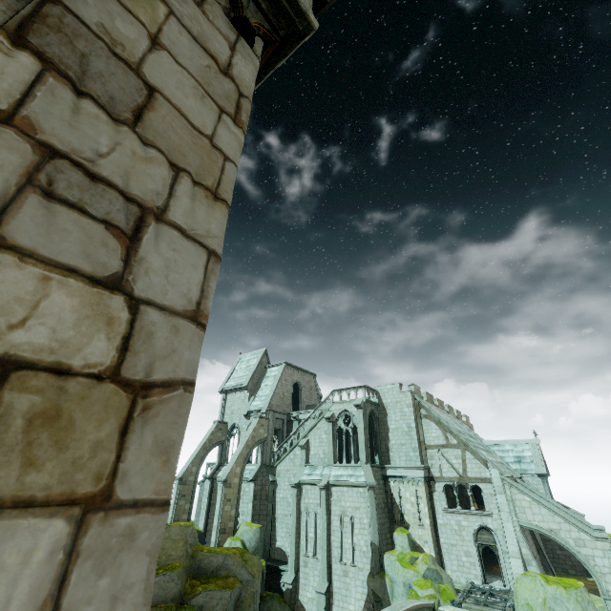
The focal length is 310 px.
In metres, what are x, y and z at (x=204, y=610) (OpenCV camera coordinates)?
(-5.43, 16.44, 16.47)

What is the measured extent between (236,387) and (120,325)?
3941cm

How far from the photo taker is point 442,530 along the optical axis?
23.1 metres

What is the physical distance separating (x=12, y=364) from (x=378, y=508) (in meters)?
29.1

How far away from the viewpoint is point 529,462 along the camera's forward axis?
2956cm

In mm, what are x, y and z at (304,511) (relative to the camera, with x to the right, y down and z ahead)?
(-122, 17594, 26125)

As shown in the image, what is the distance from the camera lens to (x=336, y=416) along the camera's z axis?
1131 inches

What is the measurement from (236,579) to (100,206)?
24.6 meters

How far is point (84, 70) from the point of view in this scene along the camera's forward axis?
3.14 ft

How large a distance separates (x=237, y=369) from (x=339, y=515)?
22365 mm

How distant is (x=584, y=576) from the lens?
23812mm

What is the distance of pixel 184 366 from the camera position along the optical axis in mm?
927

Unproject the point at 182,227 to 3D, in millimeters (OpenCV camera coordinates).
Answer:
(-432, -274, 1076)

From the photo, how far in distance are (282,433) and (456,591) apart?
64.1 ft

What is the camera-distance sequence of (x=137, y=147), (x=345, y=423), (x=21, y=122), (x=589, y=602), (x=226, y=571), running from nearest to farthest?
(x=21, y=122) < (x=137, y=147) < (x=589, y=602) < (x=226, y=571) < (x=345, y=423)

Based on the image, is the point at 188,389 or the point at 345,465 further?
the point at 345,465

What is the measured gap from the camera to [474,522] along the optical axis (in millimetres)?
22125

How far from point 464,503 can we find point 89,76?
3875 centimetres

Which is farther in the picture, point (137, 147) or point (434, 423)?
point (434, 423)

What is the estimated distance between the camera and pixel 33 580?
565 millimetres

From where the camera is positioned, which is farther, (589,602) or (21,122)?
(589,602)

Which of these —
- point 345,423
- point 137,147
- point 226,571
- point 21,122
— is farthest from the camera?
point 345,423

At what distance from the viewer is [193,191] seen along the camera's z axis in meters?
1.18
